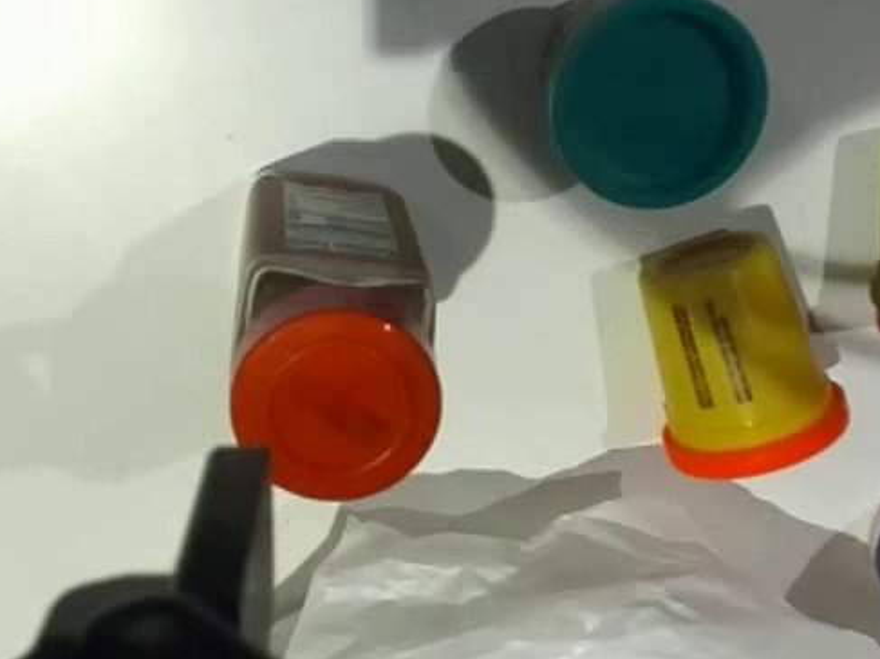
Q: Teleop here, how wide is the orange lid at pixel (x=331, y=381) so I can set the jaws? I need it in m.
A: 0.042
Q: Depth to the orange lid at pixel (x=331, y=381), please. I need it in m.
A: 0.267
